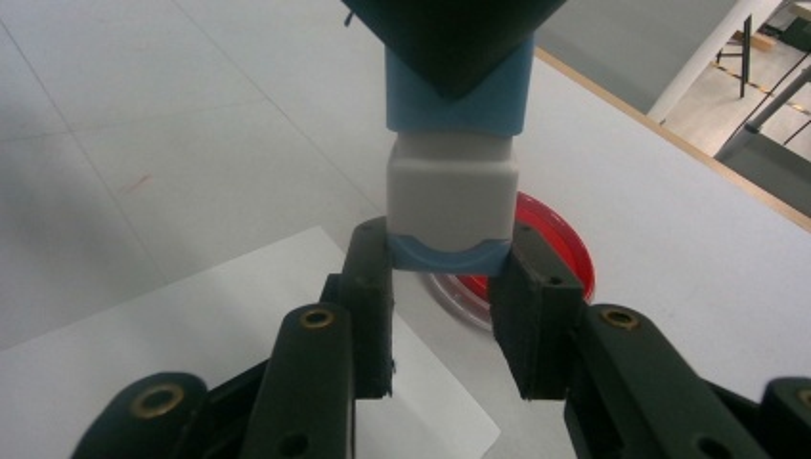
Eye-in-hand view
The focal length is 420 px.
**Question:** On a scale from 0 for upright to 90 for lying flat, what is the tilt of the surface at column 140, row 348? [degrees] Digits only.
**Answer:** 89

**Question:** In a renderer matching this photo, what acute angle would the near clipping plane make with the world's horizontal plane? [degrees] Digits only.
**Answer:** 46

